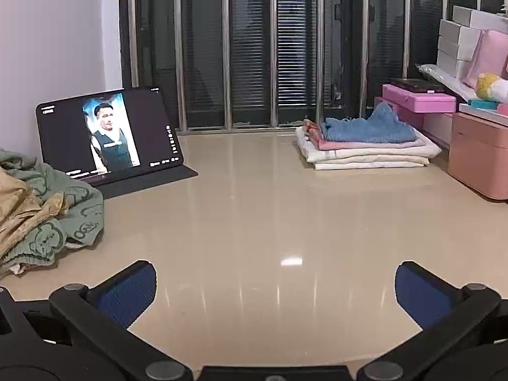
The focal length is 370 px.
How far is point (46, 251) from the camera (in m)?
0.381
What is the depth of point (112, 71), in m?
1.017
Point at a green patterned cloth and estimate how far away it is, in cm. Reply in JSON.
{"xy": [81, 226], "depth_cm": 44.0}
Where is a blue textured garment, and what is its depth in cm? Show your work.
Pixel: (383, 126)
Endpoints: (325, 122), (402, 122)
Span in the image = 402 - 325 = 77 px
Actual span ≈ 17.6 cm
Distance = focal length * actual span / span in the image = 370 * 17.6 / 77 = 84.6 cm
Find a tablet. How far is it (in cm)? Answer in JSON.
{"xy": [103, 138], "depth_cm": 67.8}
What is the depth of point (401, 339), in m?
0.309
